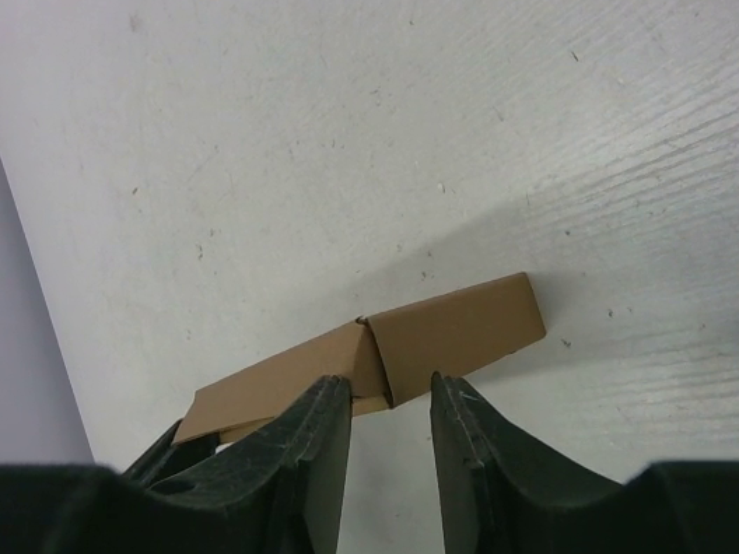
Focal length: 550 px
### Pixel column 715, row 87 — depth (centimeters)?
15.0 cm

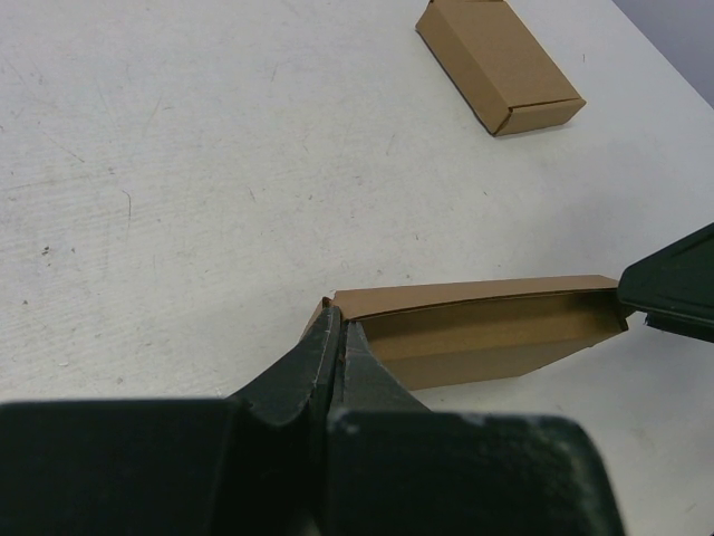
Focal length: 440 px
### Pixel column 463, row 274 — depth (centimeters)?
27.8 cm

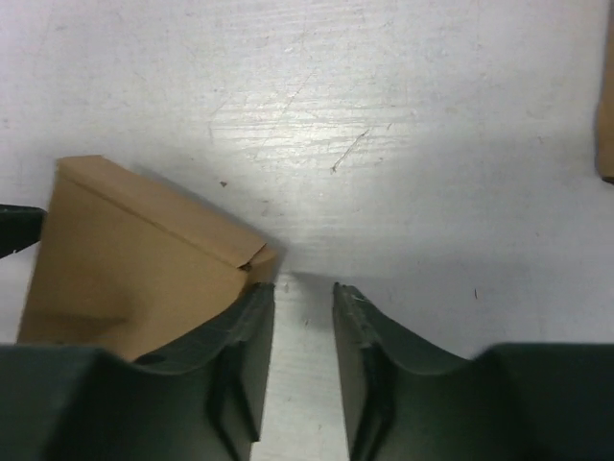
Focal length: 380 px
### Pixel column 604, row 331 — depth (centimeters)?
13.9 cm

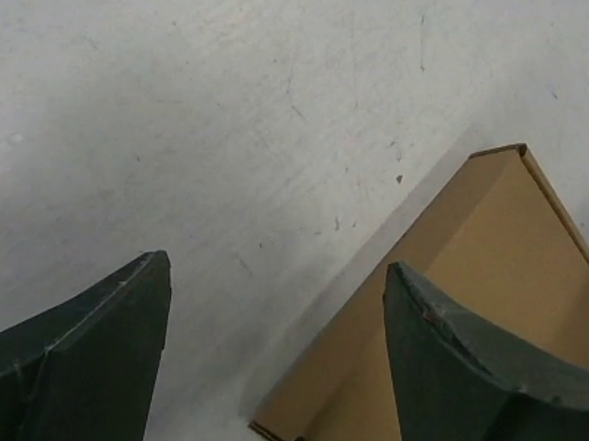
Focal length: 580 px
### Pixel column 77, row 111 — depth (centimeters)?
15.6 cm

